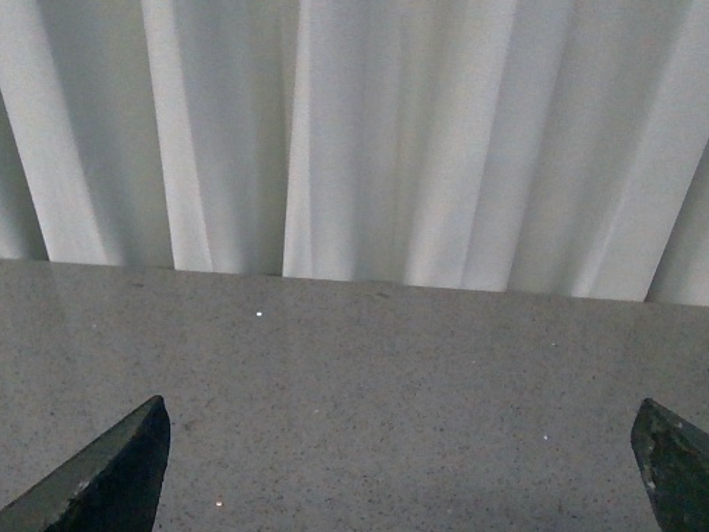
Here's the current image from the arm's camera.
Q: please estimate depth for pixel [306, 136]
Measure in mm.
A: roughly 570 millimetres
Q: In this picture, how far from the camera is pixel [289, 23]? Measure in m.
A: roughly 0.559 metres
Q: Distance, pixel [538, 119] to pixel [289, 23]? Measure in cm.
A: roughly 26.2 centimetres
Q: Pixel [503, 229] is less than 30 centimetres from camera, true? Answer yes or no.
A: no
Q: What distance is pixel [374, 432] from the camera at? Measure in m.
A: roughly 0.455 metres
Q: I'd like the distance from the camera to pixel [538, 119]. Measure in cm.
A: roughly 56.1 centimetres
